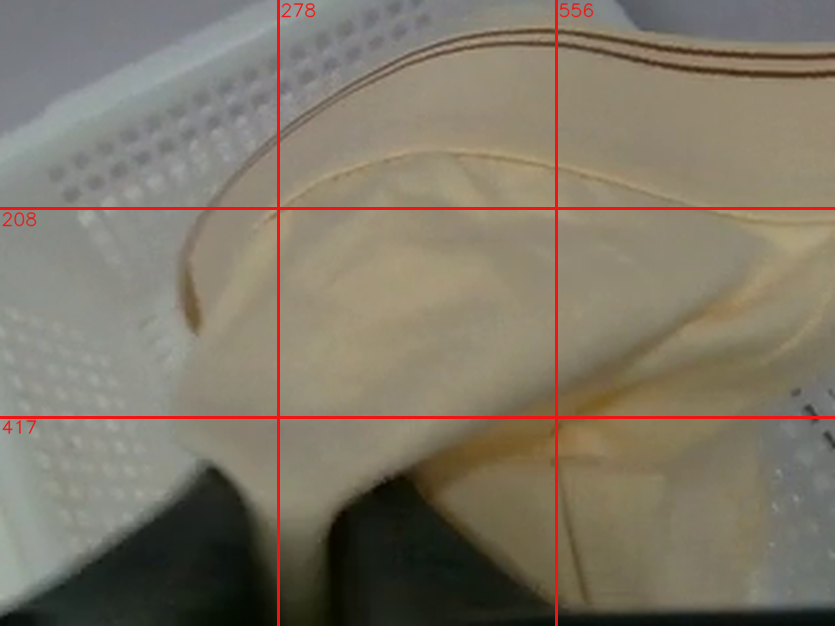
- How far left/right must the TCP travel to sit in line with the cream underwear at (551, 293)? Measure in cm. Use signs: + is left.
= -2.8
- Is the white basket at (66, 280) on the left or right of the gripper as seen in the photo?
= left
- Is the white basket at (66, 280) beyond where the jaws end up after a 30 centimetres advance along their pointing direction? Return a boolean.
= false
